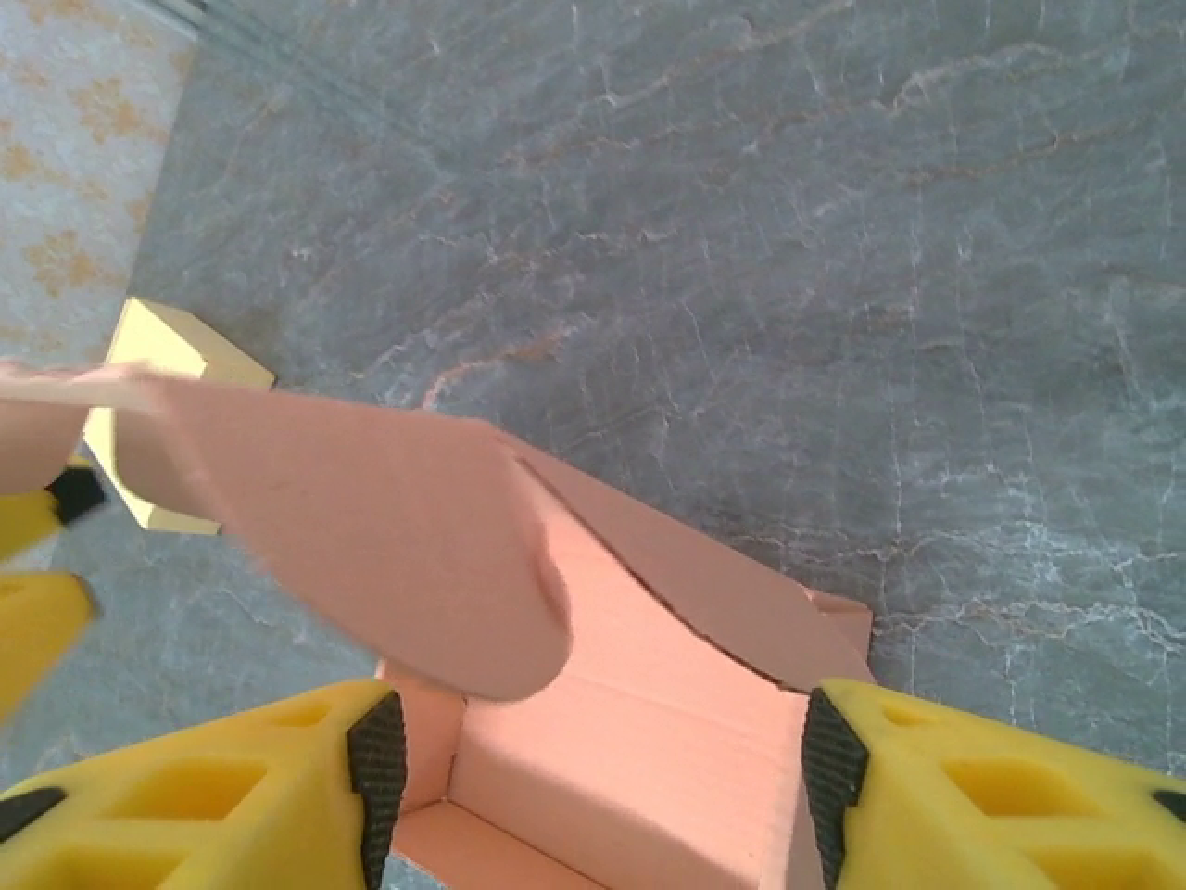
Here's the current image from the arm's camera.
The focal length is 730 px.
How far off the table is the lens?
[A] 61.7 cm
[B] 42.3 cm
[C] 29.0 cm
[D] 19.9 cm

[D] 19.9 cm

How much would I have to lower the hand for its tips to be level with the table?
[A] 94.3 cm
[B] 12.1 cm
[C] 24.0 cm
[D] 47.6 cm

[B] 12.1 cm

